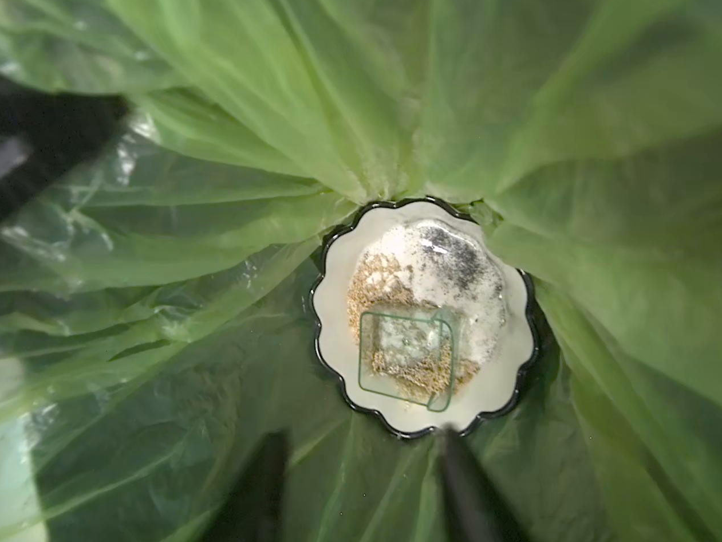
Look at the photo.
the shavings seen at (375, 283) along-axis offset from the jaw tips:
179 millimeters
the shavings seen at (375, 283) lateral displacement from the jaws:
right: 7 millimeters
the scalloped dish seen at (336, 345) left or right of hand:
left
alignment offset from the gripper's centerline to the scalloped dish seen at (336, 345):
left: 19 millimeters, down: 84 millimeters
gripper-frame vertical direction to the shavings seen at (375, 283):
down
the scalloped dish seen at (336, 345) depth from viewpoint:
247 millimeters
